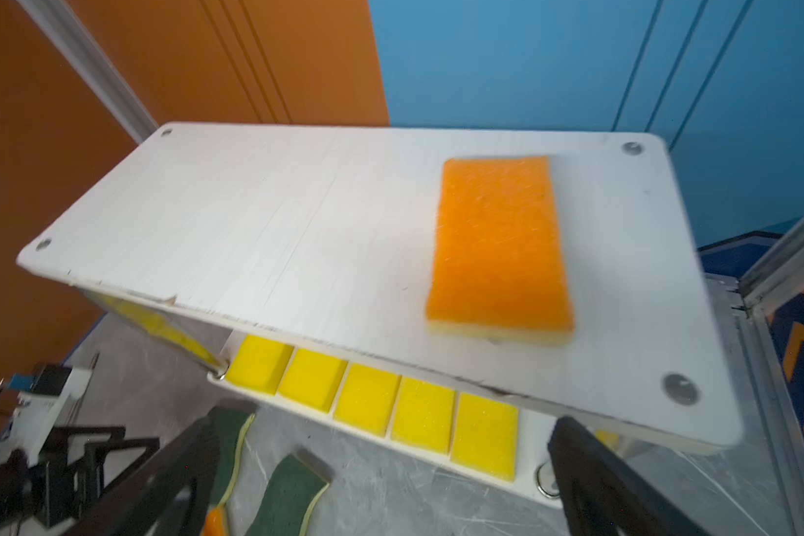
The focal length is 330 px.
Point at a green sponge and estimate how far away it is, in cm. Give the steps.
Position in the image: (297, 486)
Endpoints: (262, 499), (307, 522)
Size in pixels = sqrt((307 - 262)**2 + (522 - 499)**2) = 51 px
Real size ~ 6.7 cm
Distance from the camera = focal length * real size / size in pixels = 330 * 6.7 / 51 = 43.4 cm
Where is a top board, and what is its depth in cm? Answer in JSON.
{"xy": [264, 229], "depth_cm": 25.1}
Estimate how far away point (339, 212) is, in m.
0.248
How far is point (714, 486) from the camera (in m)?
0.380
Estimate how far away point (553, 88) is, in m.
0.429
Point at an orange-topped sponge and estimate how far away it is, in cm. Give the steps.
Position in the image: (499, 295)
Endpoints: (436, 239), (560, 252)
Size in pixels = sqrt((560 - 436)**2 + (252 - 239)**2) = 125 px
Real size ~ 6.4 cm
Distance from the camera = focal length * real size / size in pixels = 330 * 6.4 / 125 = 16.9 cm
